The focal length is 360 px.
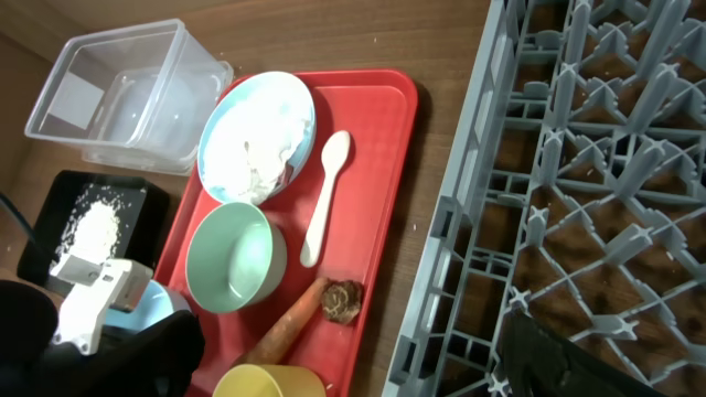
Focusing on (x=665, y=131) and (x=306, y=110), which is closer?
(x=665, y=131)

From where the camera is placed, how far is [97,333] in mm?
286

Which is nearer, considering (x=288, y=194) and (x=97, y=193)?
(x=288, y=194)

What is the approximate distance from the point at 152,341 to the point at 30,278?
0.717m

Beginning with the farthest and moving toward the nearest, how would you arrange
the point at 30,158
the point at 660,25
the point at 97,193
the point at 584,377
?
the point at 30,158 > the point at 97,193 > the point at 660,25 > the point at 584,377

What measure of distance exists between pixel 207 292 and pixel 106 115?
1.614ft

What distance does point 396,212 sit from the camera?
36.2cm

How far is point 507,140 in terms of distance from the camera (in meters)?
0.331

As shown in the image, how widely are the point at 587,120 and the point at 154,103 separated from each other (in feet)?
1.514

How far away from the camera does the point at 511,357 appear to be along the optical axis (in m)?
0.089

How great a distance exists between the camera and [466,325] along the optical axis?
0.300m

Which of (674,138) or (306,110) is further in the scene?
(306,110)

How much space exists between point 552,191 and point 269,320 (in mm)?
300

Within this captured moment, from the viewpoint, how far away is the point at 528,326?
0.082 m

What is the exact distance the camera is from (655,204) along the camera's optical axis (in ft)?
0.872

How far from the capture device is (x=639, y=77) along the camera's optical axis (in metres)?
0.288

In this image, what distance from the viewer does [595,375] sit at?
0.200 feet

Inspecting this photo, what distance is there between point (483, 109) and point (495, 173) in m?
0.073

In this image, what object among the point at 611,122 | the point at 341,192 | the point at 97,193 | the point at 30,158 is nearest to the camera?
the point at 611,122

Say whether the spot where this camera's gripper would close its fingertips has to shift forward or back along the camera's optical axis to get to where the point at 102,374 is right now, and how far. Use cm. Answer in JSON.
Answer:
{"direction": "back", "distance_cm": 3.5}

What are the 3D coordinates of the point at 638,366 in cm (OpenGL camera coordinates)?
(20.1, -11.8, -24.7)

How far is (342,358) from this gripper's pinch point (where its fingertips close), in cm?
26.7

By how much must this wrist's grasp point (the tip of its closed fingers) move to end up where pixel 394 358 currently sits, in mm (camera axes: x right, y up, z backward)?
(29, -67, -131)

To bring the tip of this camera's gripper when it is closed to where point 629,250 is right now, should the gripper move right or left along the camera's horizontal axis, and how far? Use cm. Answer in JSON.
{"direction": "right", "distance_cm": 17.3}

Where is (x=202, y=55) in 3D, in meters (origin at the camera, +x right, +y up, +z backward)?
(-0.206, 0.199, -0.499)

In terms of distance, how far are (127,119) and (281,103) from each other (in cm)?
35.9

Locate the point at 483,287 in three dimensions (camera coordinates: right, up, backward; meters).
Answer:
(0.115, -0.076, -0.305)
